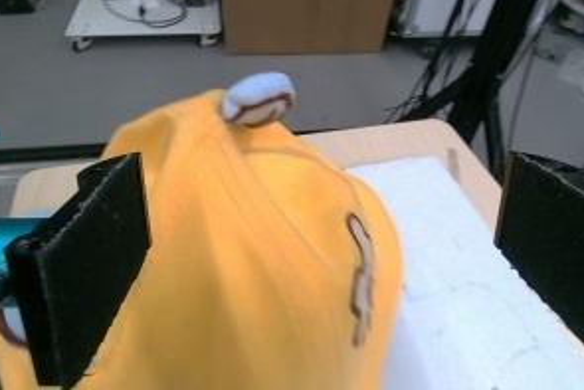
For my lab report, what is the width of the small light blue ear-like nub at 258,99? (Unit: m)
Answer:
0.031m.
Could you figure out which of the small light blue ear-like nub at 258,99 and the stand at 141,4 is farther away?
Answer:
The stand.
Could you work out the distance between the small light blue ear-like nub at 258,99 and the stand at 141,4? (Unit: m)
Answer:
2.079m.
